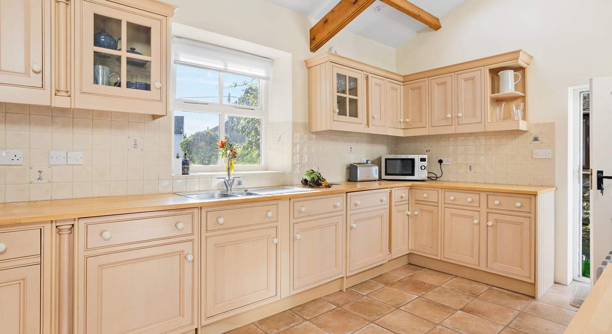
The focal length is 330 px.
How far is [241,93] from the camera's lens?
3.29 m

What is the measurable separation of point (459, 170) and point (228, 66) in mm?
2808

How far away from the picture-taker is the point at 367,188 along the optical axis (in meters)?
3.10

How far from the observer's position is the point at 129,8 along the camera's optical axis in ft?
6.70

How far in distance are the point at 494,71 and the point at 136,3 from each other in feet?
10.9

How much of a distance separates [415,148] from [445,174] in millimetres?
516

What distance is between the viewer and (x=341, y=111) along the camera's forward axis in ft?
11.1

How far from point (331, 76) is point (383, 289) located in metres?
2.09

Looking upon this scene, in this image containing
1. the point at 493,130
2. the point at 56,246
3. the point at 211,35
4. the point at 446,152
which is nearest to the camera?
the point at 56,246

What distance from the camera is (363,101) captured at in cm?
356

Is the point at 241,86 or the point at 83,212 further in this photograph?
the point at 241,86

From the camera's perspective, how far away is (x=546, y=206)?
116 inches

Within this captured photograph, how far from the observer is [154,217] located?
6.16ft

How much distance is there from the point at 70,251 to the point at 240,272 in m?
0.99

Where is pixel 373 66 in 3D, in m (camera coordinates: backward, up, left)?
(-3.66, 1.11, -0.75)

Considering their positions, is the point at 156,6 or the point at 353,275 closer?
the point at 156,6

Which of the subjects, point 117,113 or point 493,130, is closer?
point 117,113

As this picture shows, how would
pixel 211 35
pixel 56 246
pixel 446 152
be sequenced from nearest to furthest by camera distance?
pixel 56 246, pixel 211 35, pixel 446 152

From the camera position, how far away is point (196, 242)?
6.69ft

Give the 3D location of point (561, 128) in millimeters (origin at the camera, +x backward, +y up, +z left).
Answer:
(-3107, 365, -2405)

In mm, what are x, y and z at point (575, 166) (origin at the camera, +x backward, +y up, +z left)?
(-3143, 5, -2563)

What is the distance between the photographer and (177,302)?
199cm

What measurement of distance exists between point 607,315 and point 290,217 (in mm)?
1990
